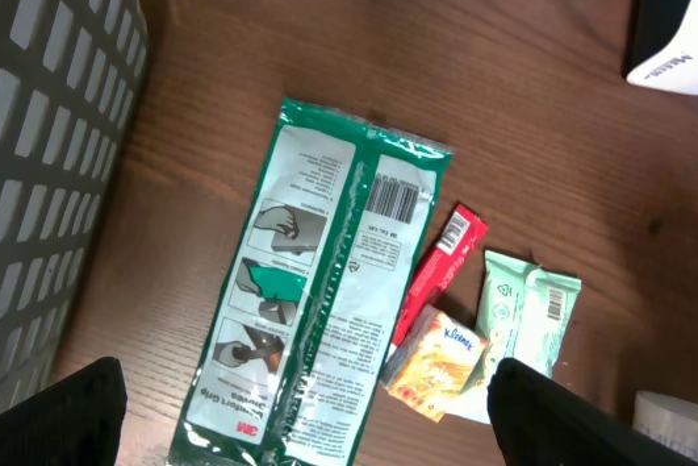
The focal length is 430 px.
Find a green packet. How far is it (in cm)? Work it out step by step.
Location: (278, 404)
Edge pixels: (226, 279), (391, 332)
Span in the image = sqrt((391 - 226)^2 + (332 - 279)^2) = 173 px
Physical span ≈ 13.1 cm
Distance = focal length * physical span / span in the image = 430 * 13.1 / 173 = 32.6 cm
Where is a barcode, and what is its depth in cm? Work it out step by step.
Location: (395, 195)
Edge pixels: (371, 191), (414, 205)
Span in the image = sqrt((414 - 371)^2 + (205 - 191)^2) = 45 px
Physical span ≈ 3.5 cm
Distance = focal length * physical span / span in the image = 430 * 3.5 / 45 = 33.4 cm
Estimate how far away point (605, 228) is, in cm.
36.3
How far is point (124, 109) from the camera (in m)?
0.277
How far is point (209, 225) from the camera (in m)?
0.335
